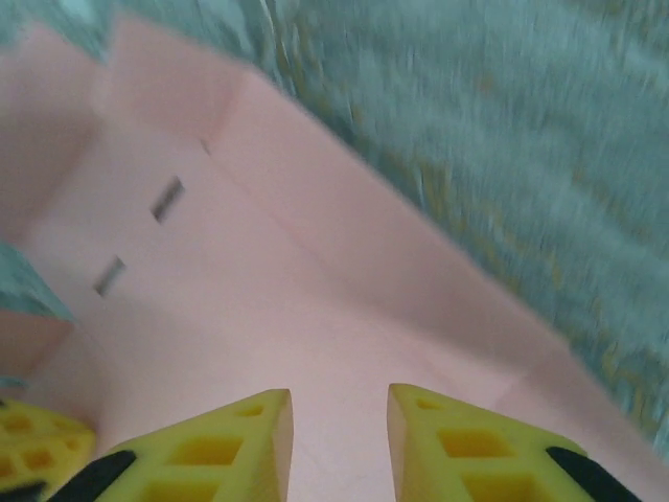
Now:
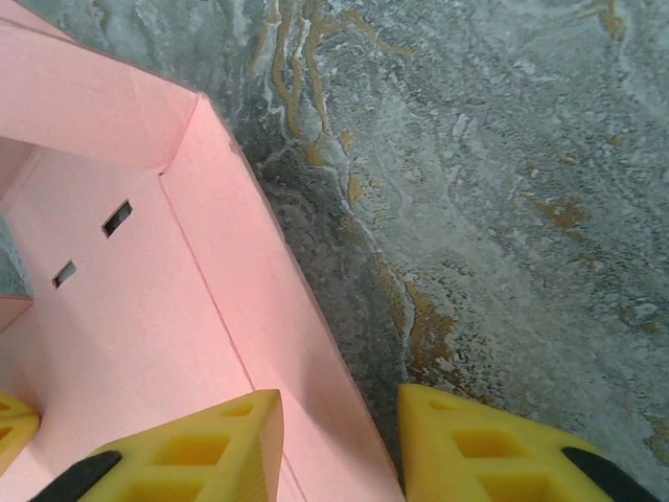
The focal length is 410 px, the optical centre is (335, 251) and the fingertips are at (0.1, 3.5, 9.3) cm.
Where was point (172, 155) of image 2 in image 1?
[222, 120]
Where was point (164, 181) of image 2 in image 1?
[216, 147]
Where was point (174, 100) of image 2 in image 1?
[218, 72]
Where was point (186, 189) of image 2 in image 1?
[243, 150]
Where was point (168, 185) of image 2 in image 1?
[221, 150]
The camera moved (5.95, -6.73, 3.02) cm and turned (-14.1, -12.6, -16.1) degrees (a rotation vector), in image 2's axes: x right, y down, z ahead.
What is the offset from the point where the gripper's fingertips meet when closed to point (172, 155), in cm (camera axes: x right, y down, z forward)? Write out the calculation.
Match in image 1: (222, 120)
Lens distortion: small
Without the rotation = (222, 120) rotated by (14.1, 12.6, 16.1) degrees = (365, -14)
Disparity in x = 365 - 172 = 193 px
Pixels from centre = 365 - 335 = 30 px
Depth = (focal length · move right - pixels from centre · move ahead) / disparity = (410 · 5.95 - 30 · 3.02) / 193 = (2439.5 - 90.6) / 193 = 2348.9 / 193 = 12.2 cm
Right of the camera = (x - centre x) · depth / focal length = (172 - 335) · 12.2 / 410 = -4.9 cm
Down from the camera = (y - centre y) · depth / focal length = (155 - 251) · 12.2 / 410 = -2.9 cm
From the fingertips = (right, down, depth) - fingertips = (-4.9, -2.9, 12.2) - (0.1, 3.5, 9.3) = (-5.0, -6.4, 2.9) cm
Is that point where the fingertips would close? no
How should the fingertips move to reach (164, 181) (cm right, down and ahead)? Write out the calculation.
Match in image 1: (216, 147)
Lens distortion: small
Without the rotation = (216, 147) rotated by (14.1, 12.6, 16.1) degrees = (351, 17)
Disparity in x = 351 - 164 = 187 px
Pixels from centre = 351 - 335 = 16 px
Depth = (focal length · move right - pixels from centre · move ahead) / disparity = (410 · 5.95 - 16 · 3.02) / 187 = (2439.5 - 48.32) / 187 = 2391.18 / 187 = 12.8 cm
Right of the camera = (x - centre x) · depth / focal length = (164 - 335) · 12.8 / 410 = -5.3 cm
Down from the camera = (y - centre y) · depth / focal length = (181 - 251) · 12.8 / 410 = -2.2 cm
From the fingertips = (right, down, depth) - fingertips = (-5.3, -2.2, 12.8) - (0.1, 3.5, 9.3) = (-5.4, -5.7, 3.5) cm
Is that point where the fingertips would close? no
